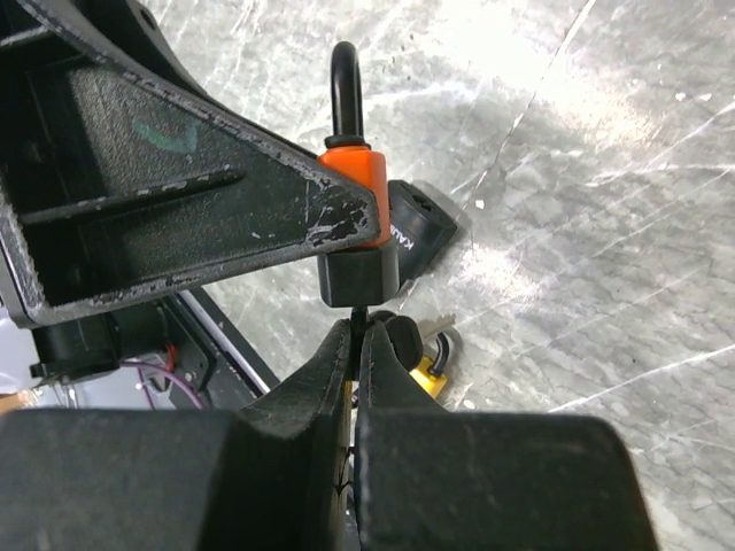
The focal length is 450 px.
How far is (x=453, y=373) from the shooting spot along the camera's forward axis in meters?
0.330

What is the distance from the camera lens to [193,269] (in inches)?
4.40

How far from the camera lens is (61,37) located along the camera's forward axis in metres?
0.097

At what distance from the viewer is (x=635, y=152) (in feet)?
0.807

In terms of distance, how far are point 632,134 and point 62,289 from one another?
268mm

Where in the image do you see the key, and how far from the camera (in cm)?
[358,316], 13.6 cm

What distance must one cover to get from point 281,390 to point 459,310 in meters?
0.246

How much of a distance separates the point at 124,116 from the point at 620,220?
0.248 metres

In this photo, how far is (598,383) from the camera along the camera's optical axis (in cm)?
27.2

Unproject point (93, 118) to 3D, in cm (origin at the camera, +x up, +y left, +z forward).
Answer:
(3.7, 6.8, 10.7)

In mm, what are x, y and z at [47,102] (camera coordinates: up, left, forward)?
(41, 78, 106)

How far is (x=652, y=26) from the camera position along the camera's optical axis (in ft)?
0.768

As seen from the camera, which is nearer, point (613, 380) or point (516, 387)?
point (613, 380)

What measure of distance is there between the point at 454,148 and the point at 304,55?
0.163 metres

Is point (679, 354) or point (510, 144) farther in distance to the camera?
point (510, 144)

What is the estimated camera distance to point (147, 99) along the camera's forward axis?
10.6 centimetres

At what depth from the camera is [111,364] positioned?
1.540ft

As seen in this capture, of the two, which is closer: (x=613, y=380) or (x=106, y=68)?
(x=106, y=68)
